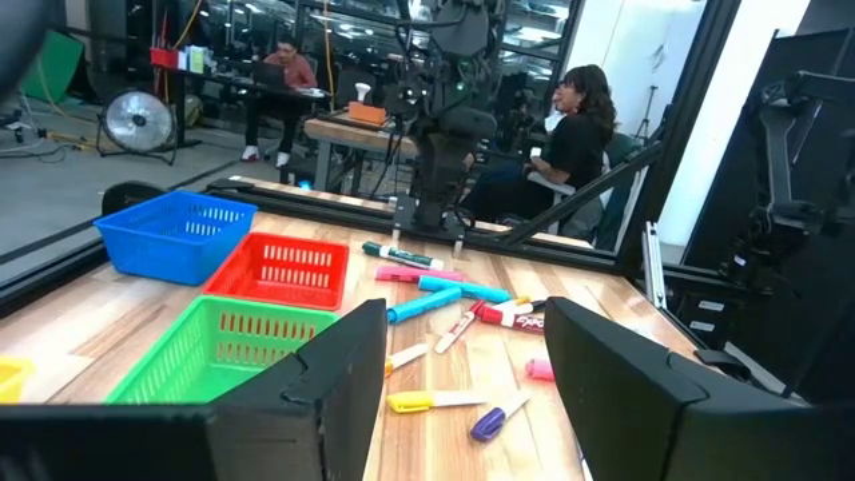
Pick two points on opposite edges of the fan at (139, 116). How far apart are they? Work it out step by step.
Physical span ≈ 51.6 cm
Opposite edges: (134, 154), (143, 92)
Span in the image = √((143 − 134)² + (154 − 92)²) = 63 px
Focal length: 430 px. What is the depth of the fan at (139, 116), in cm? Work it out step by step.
Distance = focal length × physical span ÷ span in the image = 430 × 51.6 ÷ 63 = 352.2 cm
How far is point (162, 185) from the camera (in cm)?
312.0
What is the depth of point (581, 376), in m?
0.09
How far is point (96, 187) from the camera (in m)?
2.92
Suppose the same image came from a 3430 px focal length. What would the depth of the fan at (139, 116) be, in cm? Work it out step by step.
Distance = focal length × physical span ÷ span in the image = 3430 × 51.6 ÷ 63 = 2809.3 cm
